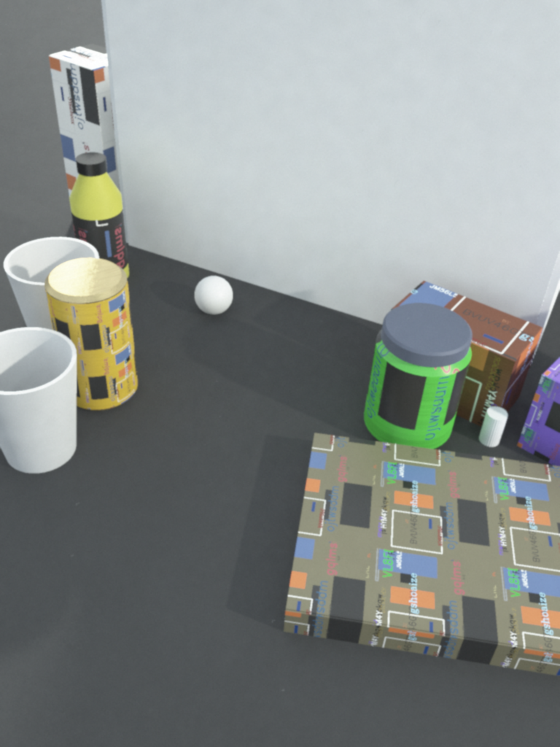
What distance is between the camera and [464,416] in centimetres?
66.9

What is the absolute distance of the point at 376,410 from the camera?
0.623m

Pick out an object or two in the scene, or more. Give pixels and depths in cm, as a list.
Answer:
- bottle (98, 210): 75.2 cm
- cap (493, 426): 63.0 cm

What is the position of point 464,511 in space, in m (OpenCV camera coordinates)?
(0.139, 0.103, 0.553)

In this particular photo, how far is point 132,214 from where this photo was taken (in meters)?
0.852

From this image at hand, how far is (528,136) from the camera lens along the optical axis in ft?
1.989

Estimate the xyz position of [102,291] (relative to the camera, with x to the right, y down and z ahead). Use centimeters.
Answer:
(-14.1, -6.5, 58.6)

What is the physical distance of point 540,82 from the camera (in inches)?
22.82

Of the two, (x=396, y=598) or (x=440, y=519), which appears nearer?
(x=396, y=598)

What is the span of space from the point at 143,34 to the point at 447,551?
0.554 meters

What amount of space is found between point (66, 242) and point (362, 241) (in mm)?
286

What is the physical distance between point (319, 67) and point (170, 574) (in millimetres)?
448

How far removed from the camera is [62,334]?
0.584 m

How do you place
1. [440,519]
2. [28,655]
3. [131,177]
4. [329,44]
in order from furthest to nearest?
[131,177], [329,44], [440,519], [28,655]

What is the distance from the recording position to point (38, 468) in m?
0.593

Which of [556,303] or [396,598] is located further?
[556,303]

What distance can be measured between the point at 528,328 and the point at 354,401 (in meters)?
0.166

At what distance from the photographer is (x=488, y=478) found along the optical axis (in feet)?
1.903
